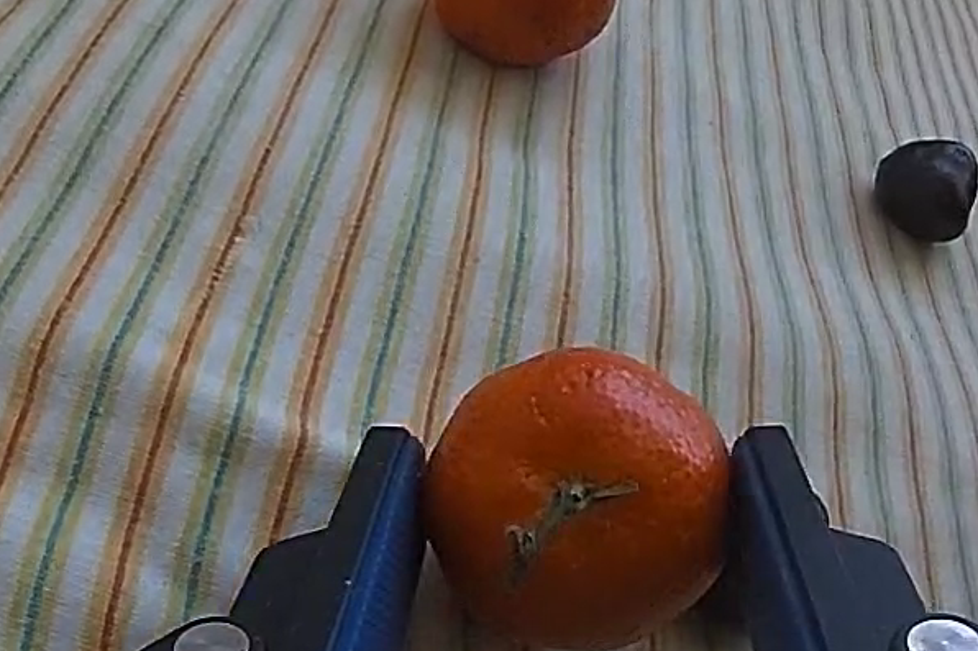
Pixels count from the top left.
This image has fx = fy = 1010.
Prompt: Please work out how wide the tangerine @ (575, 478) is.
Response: about 3.4 centimeters

